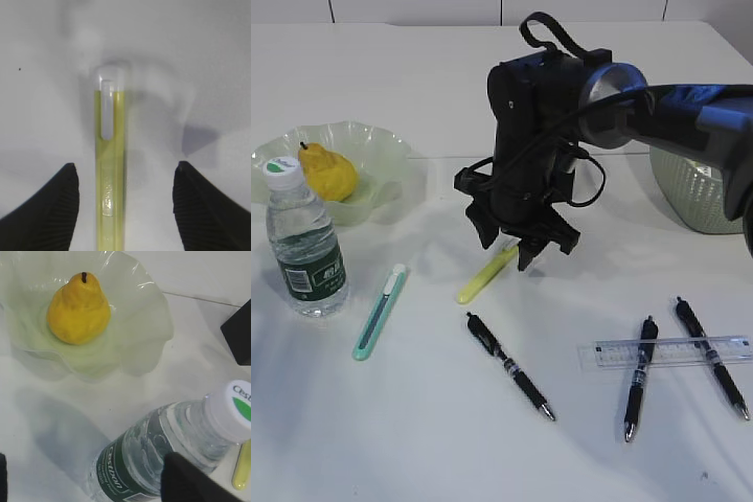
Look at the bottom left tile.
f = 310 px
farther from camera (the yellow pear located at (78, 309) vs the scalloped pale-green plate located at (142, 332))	the scalloped pale-green plate
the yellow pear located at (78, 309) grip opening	0.07 m
